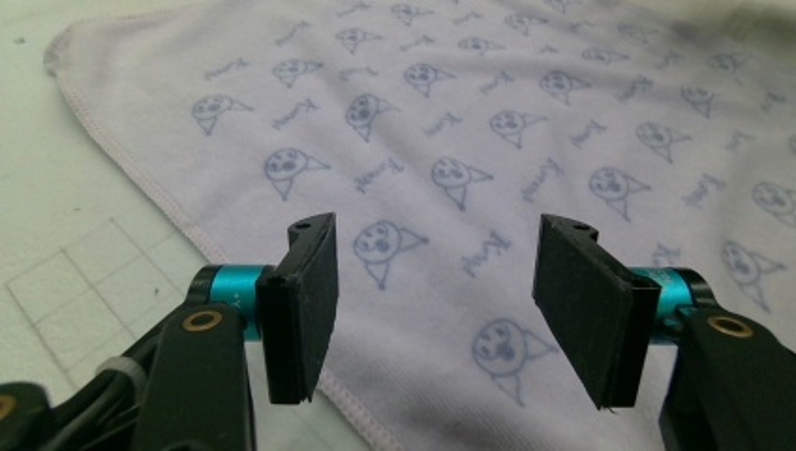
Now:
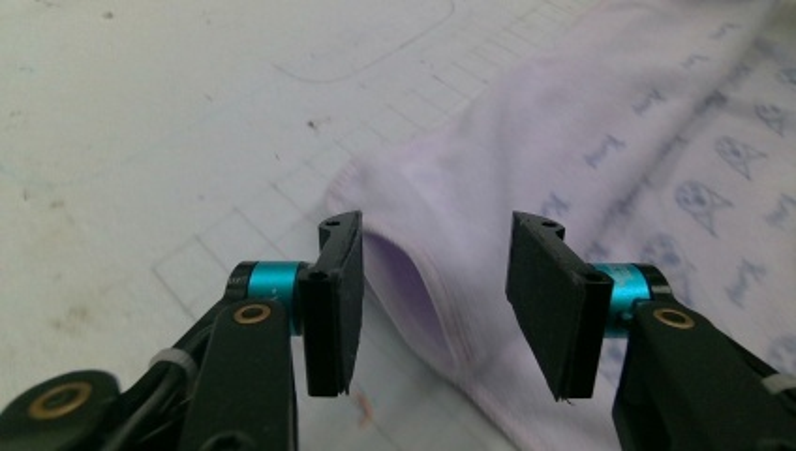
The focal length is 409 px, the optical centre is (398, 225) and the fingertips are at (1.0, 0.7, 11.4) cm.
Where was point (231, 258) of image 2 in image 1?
[96, 270]
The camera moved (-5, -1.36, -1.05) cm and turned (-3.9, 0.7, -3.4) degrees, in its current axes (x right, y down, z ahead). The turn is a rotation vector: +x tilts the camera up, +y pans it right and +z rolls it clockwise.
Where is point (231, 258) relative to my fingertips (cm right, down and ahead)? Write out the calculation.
Match in image 1: (96, 270)
Lens distortion: small
Without the rotation = (96, 270) rotated by (3.9, -0.7, 3.4) degrees = (88, 224)
Disparity in x = 88 - 231 = -143 px
Pixels from centre = 88 - 398 = -310 px
Depth = (focal length * move right - pixels from centre * move ahead) / disparity = (409 * (-5) - (-310) * (-1.05)) / (-143) = (-2045 - 325.5) / (-143) = -2370.5 / (-143) = 16.6 cm
Right of the camera = (x - centre x) * depth / focal length = (231 - 398) * 16.6 / 409 = -6.8 cm
Down from the camera = (y - centre y) * depth / focal length = (258 - 225) * 16.6 / 409 = 1.3 cm
From the fingertips = (right, down, depth) - fingertips = (-6.8, 1.3, 16.6) - (1.0, 0.7, 11.4) = (-7.8, 0.6, 5.2) cm
Between the fingers? no
